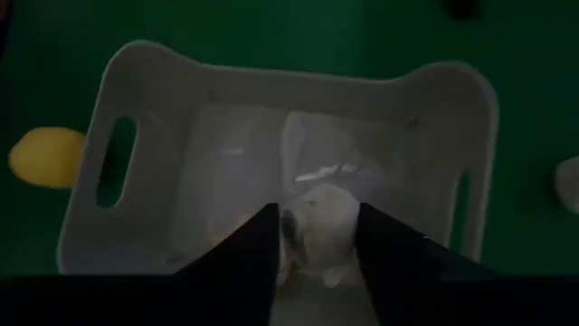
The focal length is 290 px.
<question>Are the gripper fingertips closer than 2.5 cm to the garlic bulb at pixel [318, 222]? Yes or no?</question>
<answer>Yes.</answer>
